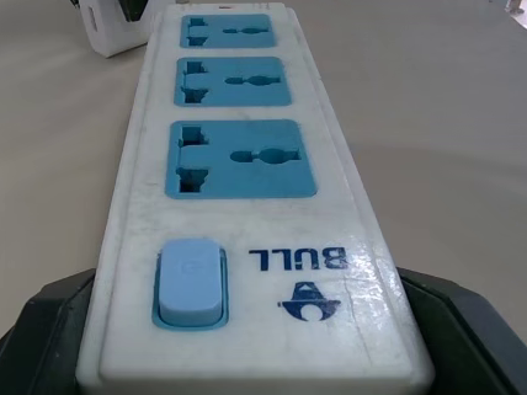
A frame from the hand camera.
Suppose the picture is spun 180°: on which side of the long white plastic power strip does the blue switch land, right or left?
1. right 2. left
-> 1.
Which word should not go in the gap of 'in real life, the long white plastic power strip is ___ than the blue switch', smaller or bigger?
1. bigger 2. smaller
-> 2.
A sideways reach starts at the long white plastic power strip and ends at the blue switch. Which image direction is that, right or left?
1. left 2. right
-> 1.
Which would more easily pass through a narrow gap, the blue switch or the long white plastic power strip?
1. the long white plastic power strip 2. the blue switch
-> 2.
